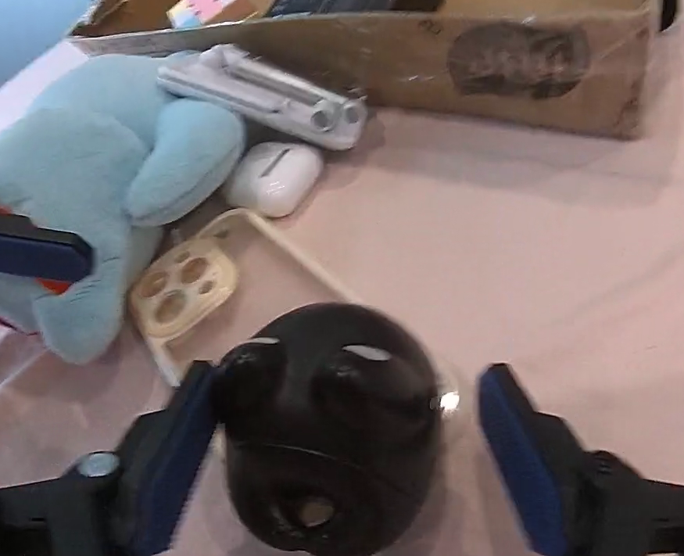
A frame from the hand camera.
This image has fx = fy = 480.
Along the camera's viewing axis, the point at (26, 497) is 2.8 in out.
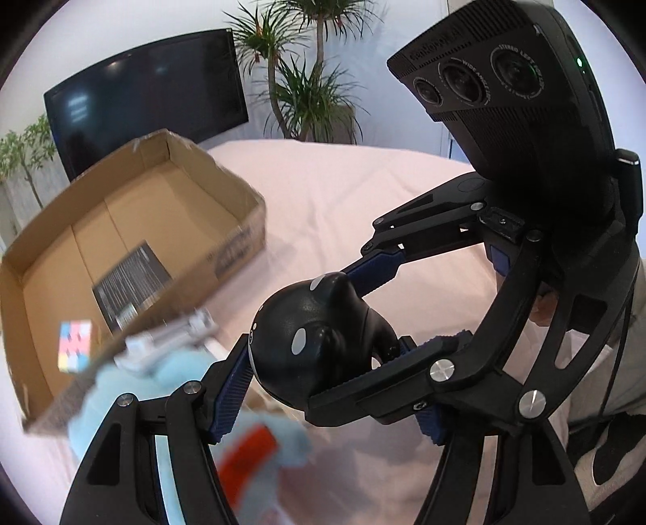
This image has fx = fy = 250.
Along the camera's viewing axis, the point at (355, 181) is 18.5 in out.
